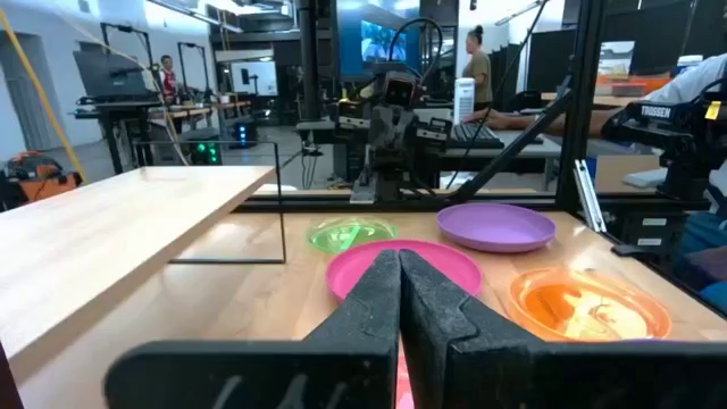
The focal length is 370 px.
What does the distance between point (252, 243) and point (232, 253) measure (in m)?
0.045

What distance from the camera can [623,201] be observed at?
717 millimetres

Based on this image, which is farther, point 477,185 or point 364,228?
point 477,185

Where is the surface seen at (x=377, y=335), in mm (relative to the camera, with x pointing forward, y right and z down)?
(60, 2, 21)

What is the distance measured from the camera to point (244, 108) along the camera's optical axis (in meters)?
4.230

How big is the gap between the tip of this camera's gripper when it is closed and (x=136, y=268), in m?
0.193

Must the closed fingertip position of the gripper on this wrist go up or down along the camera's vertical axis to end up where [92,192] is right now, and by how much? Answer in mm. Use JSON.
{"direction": "up", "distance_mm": 36}

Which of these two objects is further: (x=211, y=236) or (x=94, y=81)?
(x=94, y=81)

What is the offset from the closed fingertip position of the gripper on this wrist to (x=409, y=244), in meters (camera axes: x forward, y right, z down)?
(0.447, 0.055, 0.036)

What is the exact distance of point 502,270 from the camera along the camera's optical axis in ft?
1.667

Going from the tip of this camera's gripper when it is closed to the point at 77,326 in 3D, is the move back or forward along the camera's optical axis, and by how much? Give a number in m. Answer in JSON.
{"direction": "forward", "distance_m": 0.074}

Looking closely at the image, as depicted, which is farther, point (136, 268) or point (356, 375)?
point (136, 268)

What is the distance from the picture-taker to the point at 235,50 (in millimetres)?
4250

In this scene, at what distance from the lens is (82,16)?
13.239ft

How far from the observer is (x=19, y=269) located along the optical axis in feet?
0.735

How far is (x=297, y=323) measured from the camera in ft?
1.333

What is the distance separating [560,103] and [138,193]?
0.703 metres

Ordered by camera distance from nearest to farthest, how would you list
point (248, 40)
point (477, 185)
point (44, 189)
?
point (477, 185), point (44, 189), point (248, 40)

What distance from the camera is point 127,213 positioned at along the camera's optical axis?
1.070ft

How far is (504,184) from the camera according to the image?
936 millimetres

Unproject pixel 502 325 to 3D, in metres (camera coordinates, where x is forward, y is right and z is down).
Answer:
(0.063, 0.024, 0.020)

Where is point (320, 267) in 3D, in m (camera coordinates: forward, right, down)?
(0.534, -0.066, 0.086)

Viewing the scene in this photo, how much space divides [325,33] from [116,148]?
4016mm

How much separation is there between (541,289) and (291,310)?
1.014 ft

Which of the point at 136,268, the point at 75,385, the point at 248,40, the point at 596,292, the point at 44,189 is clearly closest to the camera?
the point at 136,268

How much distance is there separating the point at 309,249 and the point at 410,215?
231mm

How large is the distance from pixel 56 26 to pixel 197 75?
4.786 ft
